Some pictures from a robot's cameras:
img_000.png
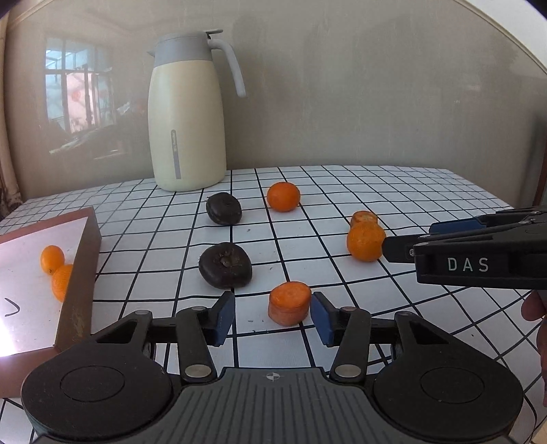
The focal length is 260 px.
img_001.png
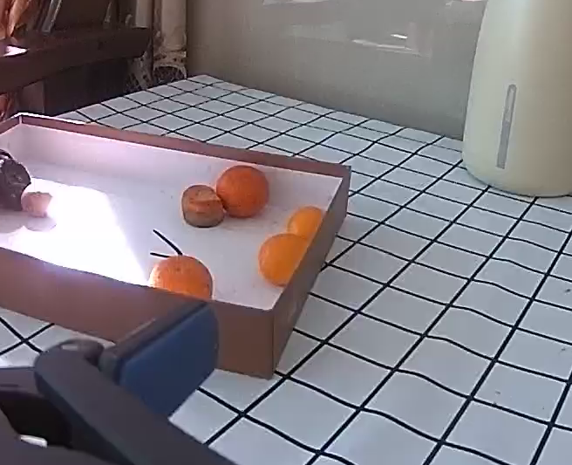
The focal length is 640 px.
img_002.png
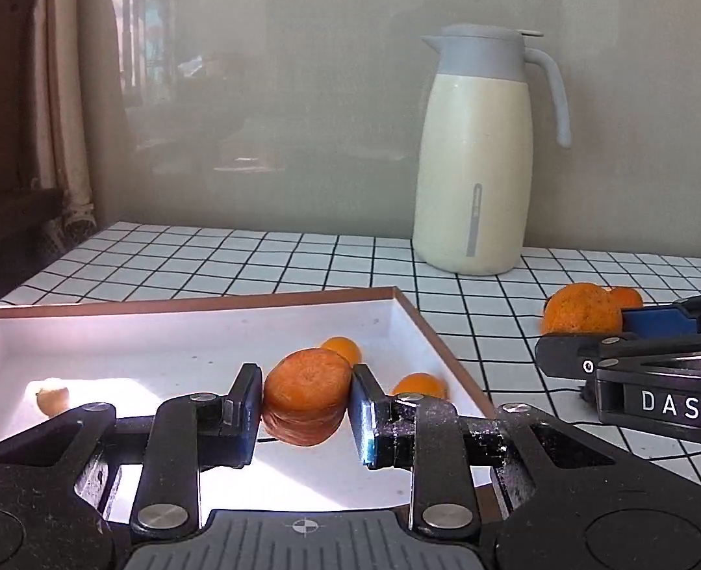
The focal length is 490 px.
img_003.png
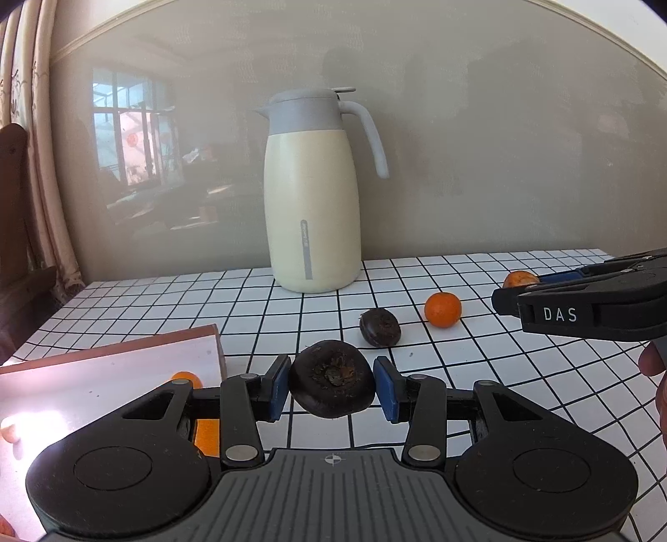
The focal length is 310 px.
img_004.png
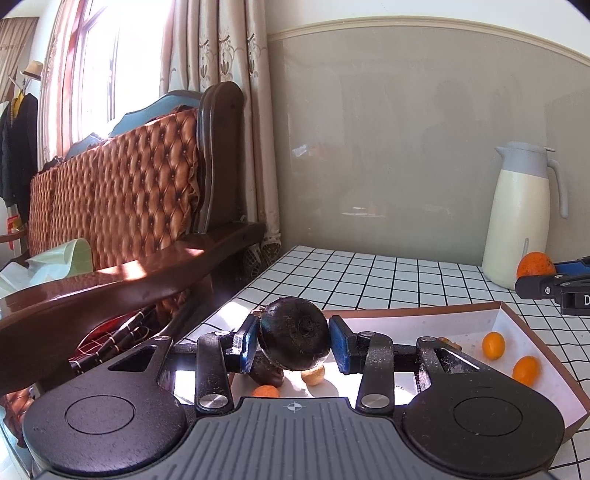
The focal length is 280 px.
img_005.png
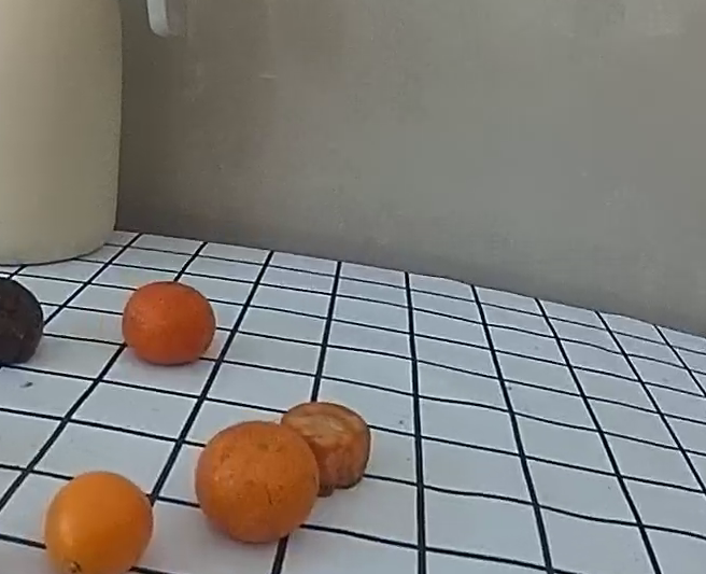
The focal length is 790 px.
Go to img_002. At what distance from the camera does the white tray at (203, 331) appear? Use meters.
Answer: 0.357
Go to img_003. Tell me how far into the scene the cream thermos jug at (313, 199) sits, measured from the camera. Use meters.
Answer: 0.370
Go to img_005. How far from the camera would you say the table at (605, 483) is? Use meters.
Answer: 0.332
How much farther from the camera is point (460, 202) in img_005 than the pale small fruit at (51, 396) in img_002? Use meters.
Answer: 0.312
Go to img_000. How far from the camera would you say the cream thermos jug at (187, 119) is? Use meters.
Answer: 0.343
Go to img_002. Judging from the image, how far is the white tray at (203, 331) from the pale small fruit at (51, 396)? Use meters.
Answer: 0.128
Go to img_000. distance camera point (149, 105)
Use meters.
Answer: 0.339
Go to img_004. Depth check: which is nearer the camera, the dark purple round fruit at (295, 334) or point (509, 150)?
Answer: dark purple round fruit at (295, 334)
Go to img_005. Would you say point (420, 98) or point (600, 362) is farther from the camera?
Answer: point (420, 98)
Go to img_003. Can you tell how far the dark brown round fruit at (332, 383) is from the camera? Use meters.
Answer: 0.132
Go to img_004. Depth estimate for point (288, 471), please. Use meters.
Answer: 0.040
